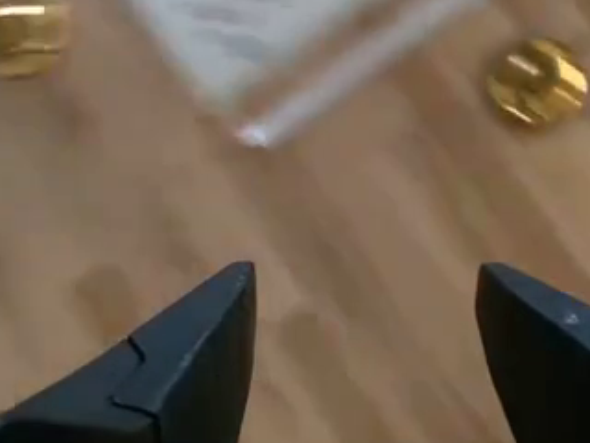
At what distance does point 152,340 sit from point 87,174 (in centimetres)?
36.7

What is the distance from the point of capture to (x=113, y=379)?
66 millimetres

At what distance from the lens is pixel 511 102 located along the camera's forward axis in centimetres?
38.8

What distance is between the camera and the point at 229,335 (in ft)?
0.277

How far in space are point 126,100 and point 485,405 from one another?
12.54 inches

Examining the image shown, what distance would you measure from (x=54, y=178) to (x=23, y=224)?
38mm

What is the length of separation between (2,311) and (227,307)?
390mm

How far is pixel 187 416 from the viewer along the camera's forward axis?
0.068m

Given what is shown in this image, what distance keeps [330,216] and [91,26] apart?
21.4cm

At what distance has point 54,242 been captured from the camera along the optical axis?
1.371 ft

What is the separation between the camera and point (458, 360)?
398 millimetres

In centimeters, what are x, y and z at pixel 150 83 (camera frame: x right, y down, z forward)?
(-10.0, -9.5, 41.1)

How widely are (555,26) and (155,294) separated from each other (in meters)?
0.327

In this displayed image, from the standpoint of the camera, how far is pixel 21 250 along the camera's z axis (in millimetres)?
420

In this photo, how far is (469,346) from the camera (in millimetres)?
397

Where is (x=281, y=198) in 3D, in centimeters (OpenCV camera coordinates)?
(-0.9, -1.6, 40.5)

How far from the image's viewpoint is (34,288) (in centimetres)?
41.9

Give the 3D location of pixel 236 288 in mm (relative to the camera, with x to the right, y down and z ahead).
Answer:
(-9, 10, 92)
